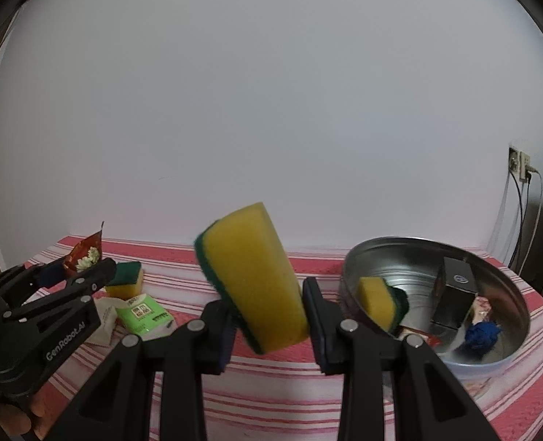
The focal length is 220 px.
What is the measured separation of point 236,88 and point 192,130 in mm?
111

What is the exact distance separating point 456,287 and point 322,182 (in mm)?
283

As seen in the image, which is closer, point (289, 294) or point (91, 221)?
point (289, 294)

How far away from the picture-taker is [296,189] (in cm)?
39.8

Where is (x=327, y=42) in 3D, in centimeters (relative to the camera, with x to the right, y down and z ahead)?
(10.3, -33.0, 30.5)

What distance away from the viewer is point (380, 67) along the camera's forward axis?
314 millimetres

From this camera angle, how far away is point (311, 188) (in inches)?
15.62

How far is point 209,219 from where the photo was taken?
0.423m

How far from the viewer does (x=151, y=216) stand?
0.428 meters

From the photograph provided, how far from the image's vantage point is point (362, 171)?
0.382 m

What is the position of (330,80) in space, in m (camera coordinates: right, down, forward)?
(0.106, -0.250, 0.332)

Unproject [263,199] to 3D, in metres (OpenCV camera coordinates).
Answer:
(-0.015, -0.039, 0.406)

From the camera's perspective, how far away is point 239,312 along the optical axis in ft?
0.263

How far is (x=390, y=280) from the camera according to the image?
0.296 metres

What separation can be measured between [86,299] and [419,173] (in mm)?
520

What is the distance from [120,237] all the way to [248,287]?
51.4 cm

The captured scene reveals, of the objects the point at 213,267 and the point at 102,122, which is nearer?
the point at 213,267

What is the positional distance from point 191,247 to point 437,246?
46.2cm

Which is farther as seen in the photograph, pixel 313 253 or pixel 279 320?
pixel 313 253

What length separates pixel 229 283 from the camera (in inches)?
3.08

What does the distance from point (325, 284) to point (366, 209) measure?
0.181 meters

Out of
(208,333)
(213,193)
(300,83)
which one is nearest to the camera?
(208,333)

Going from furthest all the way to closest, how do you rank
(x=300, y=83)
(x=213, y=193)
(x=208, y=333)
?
(x=213, y=193) → (x=300, y=83) → (x=208, y=333)
